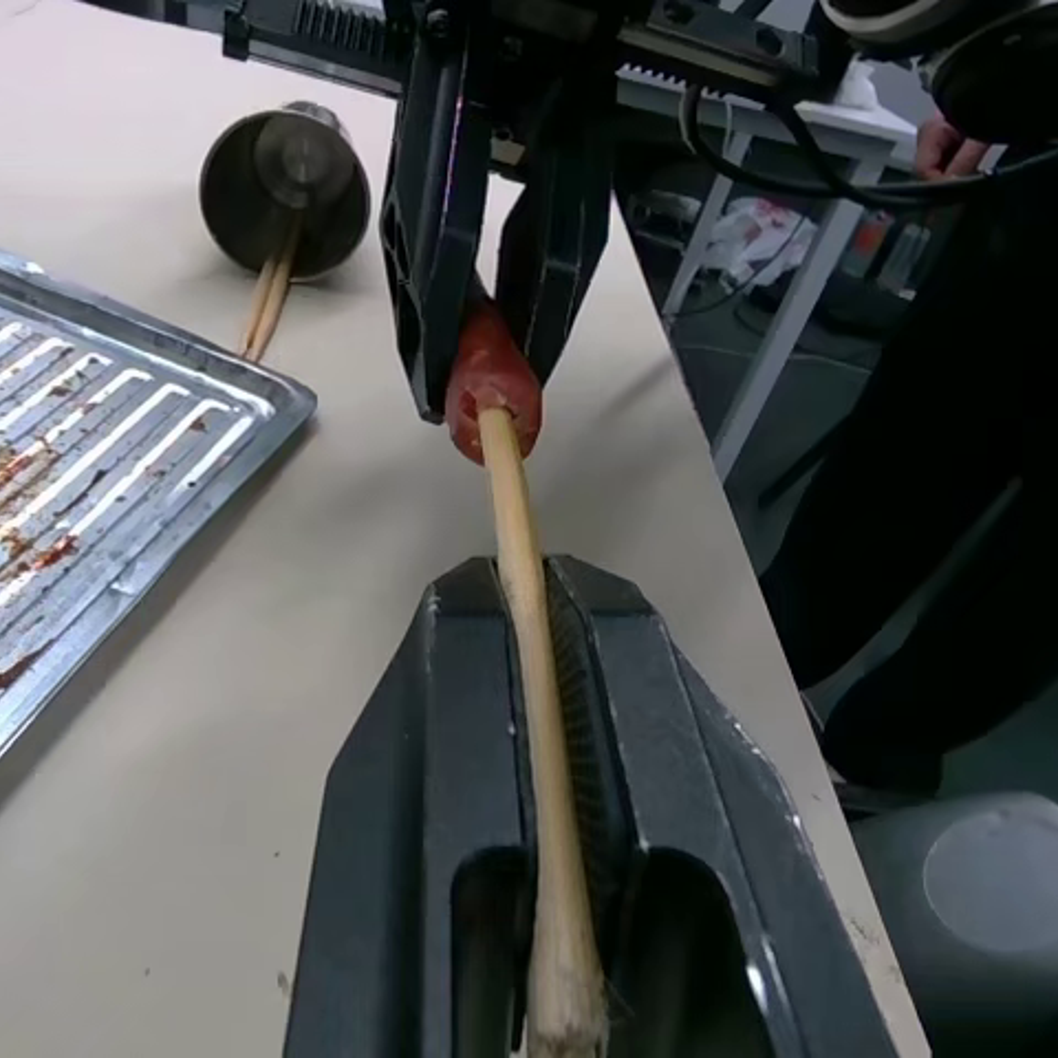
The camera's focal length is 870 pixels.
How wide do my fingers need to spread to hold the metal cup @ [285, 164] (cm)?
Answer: 6.0
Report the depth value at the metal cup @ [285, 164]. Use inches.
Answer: 12.5
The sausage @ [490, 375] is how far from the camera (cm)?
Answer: 13.8
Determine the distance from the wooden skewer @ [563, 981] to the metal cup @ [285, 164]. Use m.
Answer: 0.314
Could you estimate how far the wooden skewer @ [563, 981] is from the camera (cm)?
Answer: 6.3
